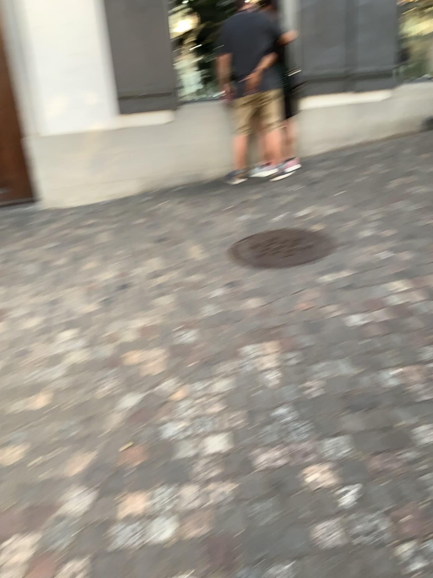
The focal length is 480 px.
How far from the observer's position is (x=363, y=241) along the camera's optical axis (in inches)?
128

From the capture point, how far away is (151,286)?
9.84ft

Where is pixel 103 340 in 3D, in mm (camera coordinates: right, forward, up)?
(-584, 2480, -275)

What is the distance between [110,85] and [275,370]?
3578 mm

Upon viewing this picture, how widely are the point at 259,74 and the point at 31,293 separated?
299cm

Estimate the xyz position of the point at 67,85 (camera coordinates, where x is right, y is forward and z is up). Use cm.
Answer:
(-139, 449, 187)

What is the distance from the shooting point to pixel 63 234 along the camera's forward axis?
13.2 ft

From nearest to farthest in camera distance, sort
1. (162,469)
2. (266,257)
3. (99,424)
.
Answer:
1. (162,469)
2. (99,424)
3. (266,257)

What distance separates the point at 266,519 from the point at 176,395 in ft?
2.32

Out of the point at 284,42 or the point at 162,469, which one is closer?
the point at 162,469

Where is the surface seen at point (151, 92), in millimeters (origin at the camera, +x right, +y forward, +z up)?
(-647, 4715, 1900)

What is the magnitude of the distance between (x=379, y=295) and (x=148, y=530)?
172 cm

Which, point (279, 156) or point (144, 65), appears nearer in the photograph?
point (144, 65)

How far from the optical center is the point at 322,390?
2.00 metres

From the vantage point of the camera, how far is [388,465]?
1.64 m

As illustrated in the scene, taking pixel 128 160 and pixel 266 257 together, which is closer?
pixel 266 257

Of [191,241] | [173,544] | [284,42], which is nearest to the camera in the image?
[173,544]

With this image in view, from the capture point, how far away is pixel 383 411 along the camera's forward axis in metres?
1.87

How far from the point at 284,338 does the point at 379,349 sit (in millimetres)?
442

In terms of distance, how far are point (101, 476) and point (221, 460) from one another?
42 centimetres

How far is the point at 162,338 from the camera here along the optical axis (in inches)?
97.2

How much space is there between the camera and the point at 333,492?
1554 mm

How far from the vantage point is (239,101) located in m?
4.64
